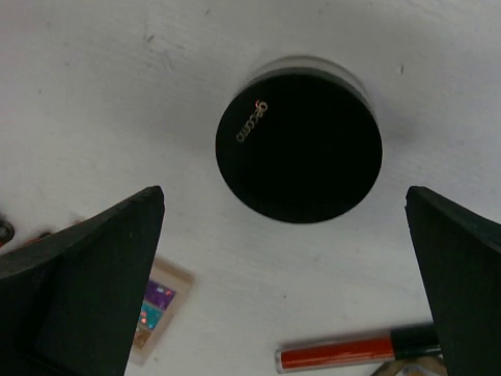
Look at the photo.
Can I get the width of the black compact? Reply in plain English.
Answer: From the image, the width of the black compact is estimated at 2.4 in.
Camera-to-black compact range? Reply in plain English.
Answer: Along the camera's viewing axis, the black compact is 5.9 in out.
